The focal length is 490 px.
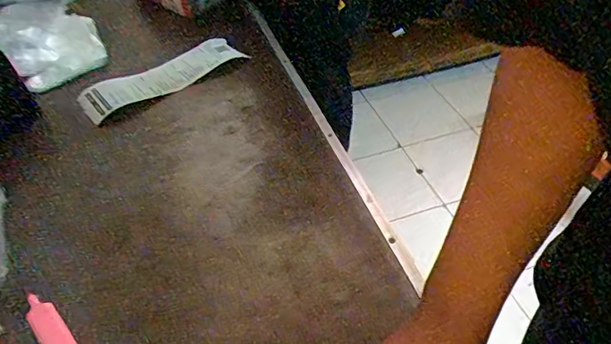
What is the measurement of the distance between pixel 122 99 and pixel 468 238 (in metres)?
0.525

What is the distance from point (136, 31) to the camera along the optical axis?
1075mm

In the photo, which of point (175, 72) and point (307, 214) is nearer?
point (307, 214)

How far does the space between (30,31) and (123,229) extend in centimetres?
47.9

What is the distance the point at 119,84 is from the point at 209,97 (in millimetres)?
142

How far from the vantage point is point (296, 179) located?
59.3 centimetres

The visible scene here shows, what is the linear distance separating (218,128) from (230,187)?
109 mm

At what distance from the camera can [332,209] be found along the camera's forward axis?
1.856 ft

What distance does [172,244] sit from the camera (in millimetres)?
528

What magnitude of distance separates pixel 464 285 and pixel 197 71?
523 mm

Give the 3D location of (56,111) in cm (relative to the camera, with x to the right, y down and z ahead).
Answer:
(-33.6, -8.2, 66.5)

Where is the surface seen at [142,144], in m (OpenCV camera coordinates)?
(-0.209, -0.035, 0.635)

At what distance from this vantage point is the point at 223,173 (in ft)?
1.985

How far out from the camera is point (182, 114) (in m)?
0.676

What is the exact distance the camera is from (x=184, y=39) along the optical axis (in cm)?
106.0

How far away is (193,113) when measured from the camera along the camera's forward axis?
679mm

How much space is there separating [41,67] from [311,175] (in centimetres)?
48.3

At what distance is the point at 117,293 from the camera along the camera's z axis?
483mm

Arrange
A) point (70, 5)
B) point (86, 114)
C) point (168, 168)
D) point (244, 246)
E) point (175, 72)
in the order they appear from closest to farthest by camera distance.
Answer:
1. point (244, 246)
2. point (168, 168)
3. point (86, 114)
4. point (175, 72)
5. point (70, 5)

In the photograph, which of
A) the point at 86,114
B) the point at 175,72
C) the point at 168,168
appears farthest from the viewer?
the point at 175,72

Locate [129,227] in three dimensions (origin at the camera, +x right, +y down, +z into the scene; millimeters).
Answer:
(-191, 60, 535)

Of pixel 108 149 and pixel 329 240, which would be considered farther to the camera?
pixel 108 149

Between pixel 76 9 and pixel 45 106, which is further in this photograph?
pixel 76 9
